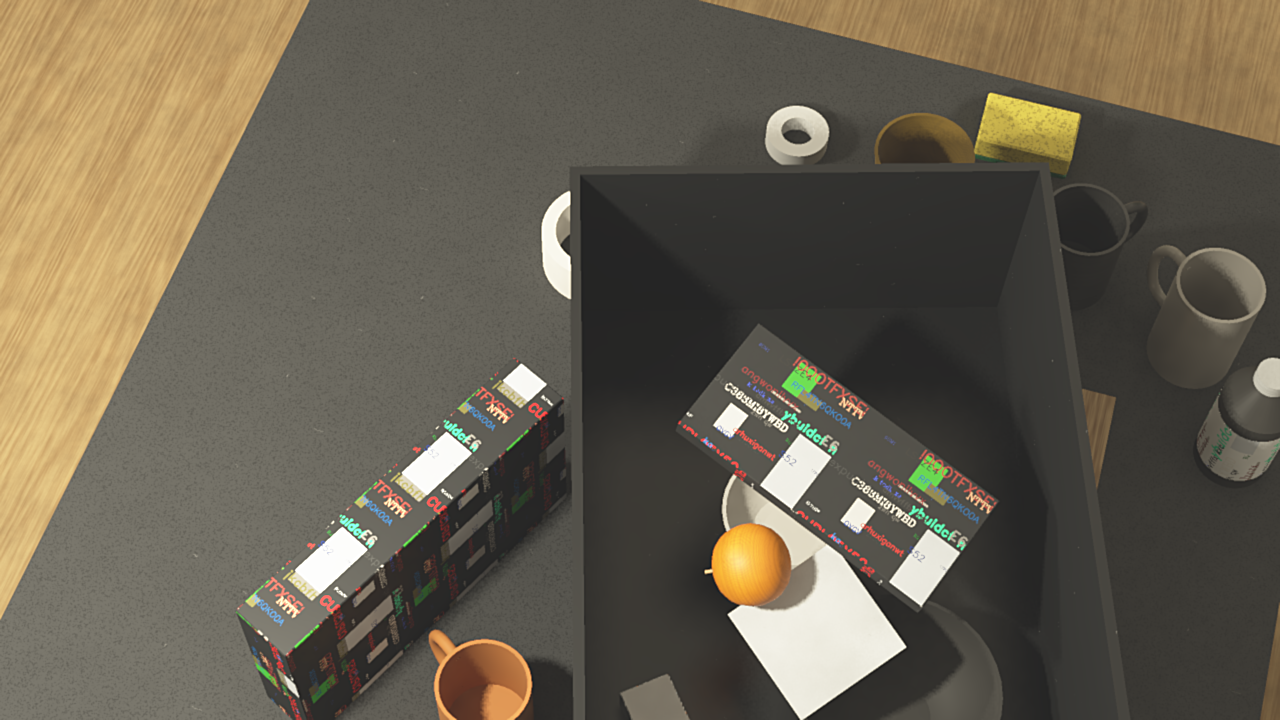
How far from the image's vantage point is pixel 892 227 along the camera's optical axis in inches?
71.63

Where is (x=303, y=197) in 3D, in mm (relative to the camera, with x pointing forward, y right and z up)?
(1990, -319, 154)

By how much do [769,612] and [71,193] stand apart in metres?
1.63

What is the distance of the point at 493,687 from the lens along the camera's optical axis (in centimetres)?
174.2

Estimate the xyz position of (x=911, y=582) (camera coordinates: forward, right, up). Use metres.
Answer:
(1.652, 0.213, -0.175)

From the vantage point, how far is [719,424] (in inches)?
66.21

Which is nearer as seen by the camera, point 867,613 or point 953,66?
point 867,613

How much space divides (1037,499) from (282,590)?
0.64 metres

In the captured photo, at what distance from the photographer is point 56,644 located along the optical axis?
1759 mm

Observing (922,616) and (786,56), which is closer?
(922,616)

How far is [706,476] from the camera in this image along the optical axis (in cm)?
184.5

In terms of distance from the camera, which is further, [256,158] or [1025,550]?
[256,158]

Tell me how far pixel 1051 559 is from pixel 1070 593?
0.229 ft

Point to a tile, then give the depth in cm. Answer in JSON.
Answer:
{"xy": [818, 632], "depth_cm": 167.2}

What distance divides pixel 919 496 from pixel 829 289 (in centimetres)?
29.1

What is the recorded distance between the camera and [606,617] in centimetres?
177.7

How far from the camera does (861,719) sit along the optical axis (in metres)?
1.73

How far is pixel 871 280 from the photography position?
6.212ft
